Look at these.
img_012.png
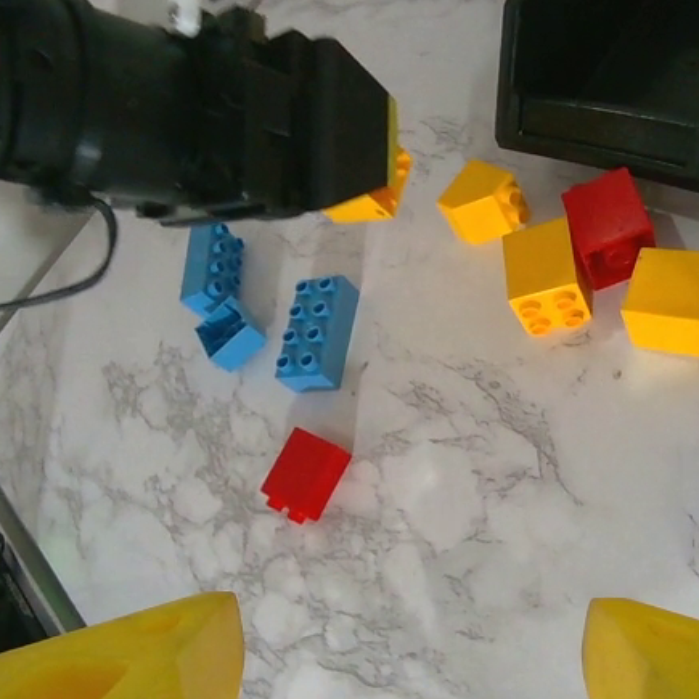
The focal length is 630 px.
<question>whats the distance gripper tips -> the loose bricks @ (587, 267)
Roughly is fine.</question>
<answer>23 centimetres</answer>
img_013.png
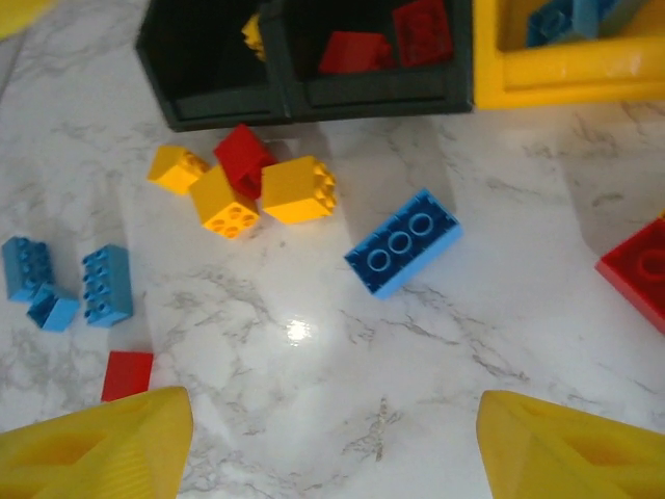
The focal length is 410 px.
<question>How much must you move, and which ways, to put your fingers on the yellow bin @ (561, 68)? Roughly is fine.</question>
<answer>right: 11 centimetres / up: 7 centimetres / forward: 16 centimetres</answer>
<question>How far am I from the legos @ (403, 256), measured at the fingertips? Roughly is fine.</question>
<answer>16 centimetres</answer>
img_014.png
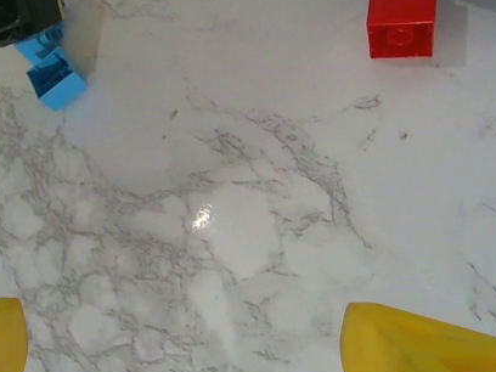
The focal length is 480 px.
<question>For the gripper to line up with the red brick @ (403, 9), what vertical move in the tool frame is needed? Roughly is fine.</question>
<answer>up: 3 centimetres</answer>
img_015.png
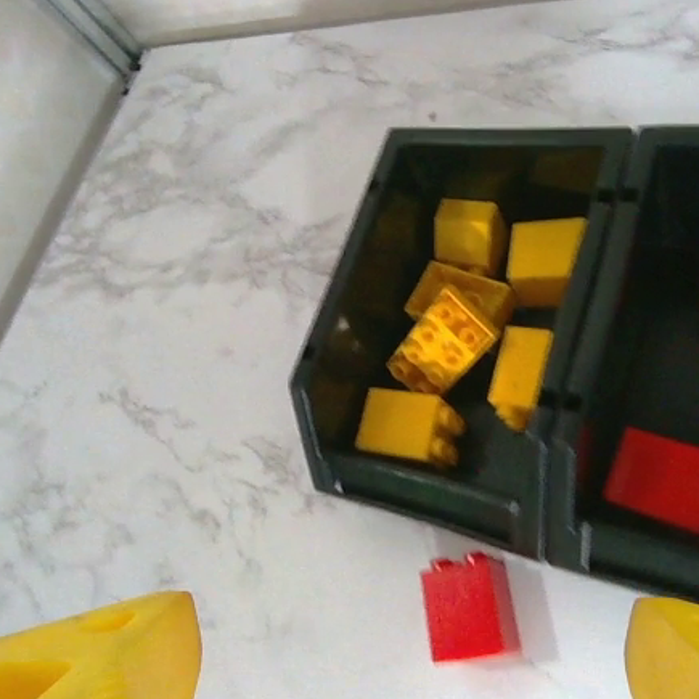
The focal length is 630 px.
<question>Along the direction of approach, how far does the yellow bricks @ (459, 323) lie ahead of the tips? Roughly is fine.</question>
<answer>21 centimetres</answer>
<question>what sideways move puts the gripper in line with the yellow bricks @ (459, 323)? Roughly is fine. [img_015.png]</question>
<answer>right: 2 centimetres</answer>
